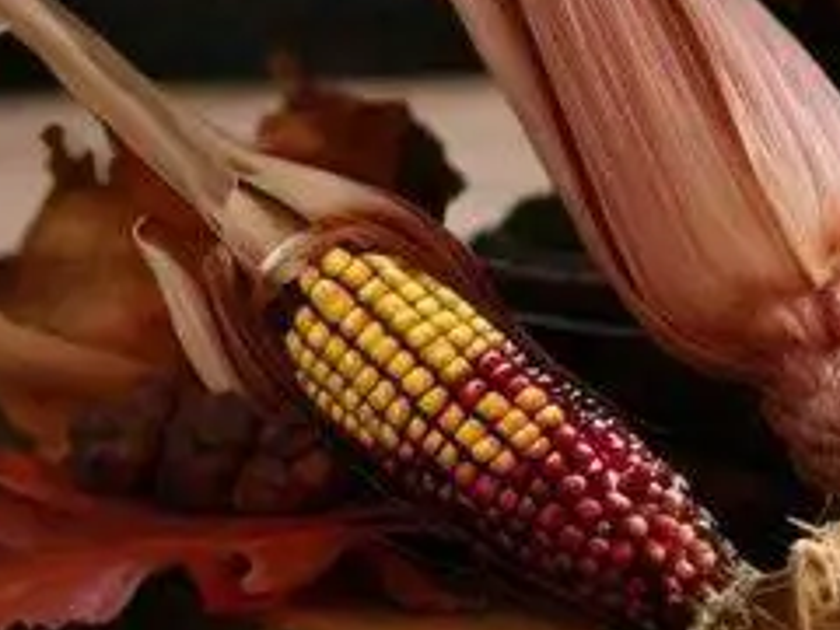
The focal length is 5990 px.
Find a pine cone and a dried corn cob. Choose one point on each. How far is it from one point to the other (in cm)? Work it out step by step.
Pine cone: at (204, 453), depth ~ 131.9 cm
Dried corn cob: at (390, 344), depth ~ 129.6 cm
Offset in the image plane ~ 5.0 cm
Depth offset = 131.9 - 129.6 = 2.3 cm
Straight-line distance = sqrt(offset in the image plane**2 + depth offset**2) = sqrt(5.0**2 + 2.3**2) = 5.5 cm
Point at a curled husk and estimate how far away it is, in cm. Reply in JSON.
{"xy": [624, 36], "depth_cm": 133.3}
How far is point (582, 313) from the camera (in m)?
1.46
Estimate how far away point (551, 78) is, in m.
1.34
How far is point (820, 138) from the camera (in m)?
1.33
